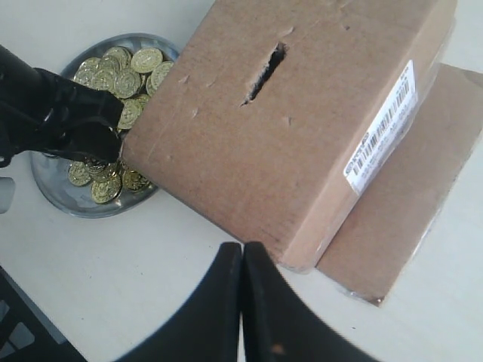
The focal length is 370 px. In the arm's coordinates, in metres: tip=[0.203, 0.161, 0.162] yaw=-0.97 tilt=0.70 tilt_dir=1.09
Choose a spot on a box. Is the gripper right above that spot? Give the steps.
Box: pixel (259, 130)
Spot straight below the gripper: (298, 264)
Offset right in the picture ~ -0.018 m
Offset up in the picture ~ 0.075 m
Picture right, in the arm's axes = (cos(yaw), sin(yaw)) = (cos(-0.97), sin(-0.97)) = (0.565, -0.825)
Picture up, in the arm's axes = (-sin(yaw), cos(yaw)) = (0.825, 0.565)
Move = offset right * picture right + offset up * picture up = -0.018 * (0.565, -0.825) + 0.075 * (0.825, 0.565) = (0.052, 0.057) m
Target = tip + move = (0.203, 0.161) + (0.052, 0.057) = (0.255, 0.218) m
Length of the move = sqrt(0.052**2 + 0.057**2) = 0.077 m
Lined up (within 0.02 m)? 0.077 >= 0.02, so no
